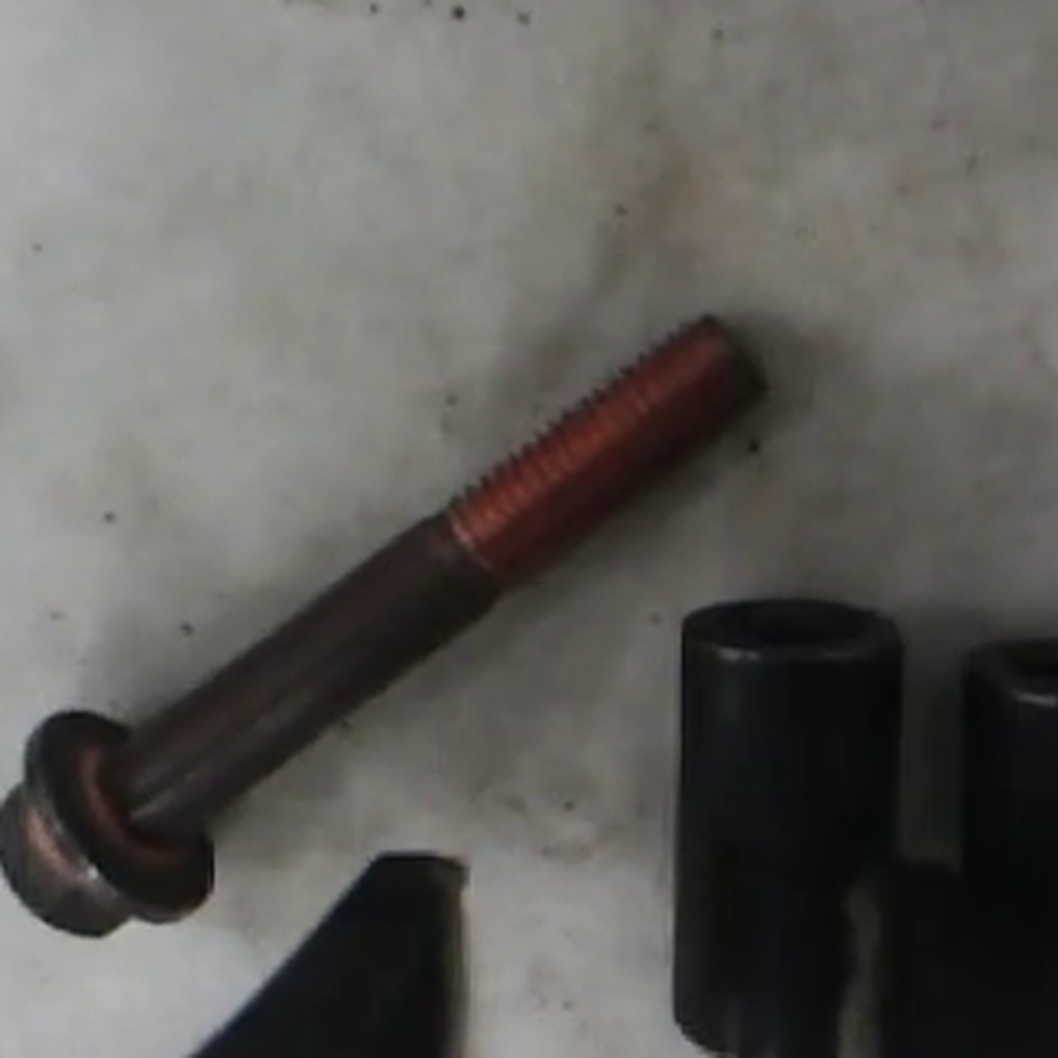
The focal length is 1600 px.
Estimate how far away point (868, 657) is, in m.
0.122
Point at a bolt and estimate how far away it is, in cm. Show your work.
Location: (105, 822)
Endpoints: (9, 883), (641, 493)
Apparent span = √((641 - 9)² + (883 - 493)²) = 743 px
Actual span ≈ 6.1 cm
Depth = focal length · actual span / apparent span = 1600 · 6.1 / 743 = 13.1 cm
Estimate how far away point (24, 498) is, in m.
0.143
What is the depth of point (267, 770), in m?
0.136
